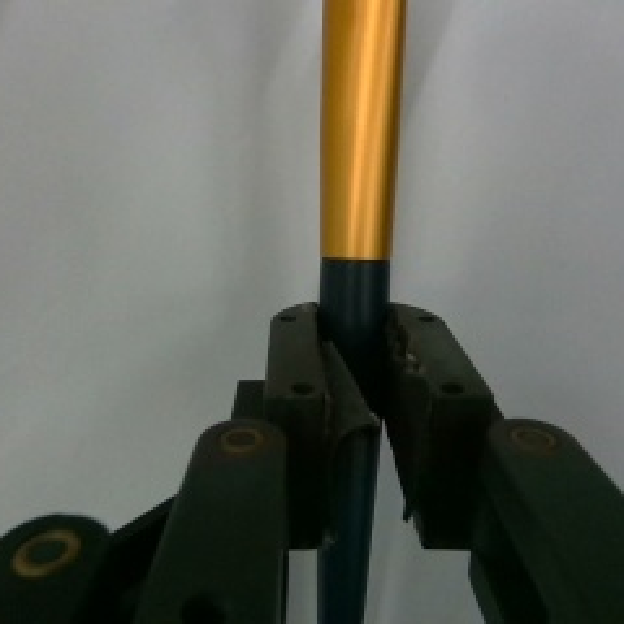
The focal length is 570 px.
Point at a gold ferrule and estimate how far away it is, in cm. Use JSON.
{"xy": [357, 157], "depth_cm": 8.2}
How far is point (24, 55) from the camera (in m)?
0.125
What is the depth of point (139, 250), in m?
0.125
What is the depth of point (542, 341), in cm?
12.8
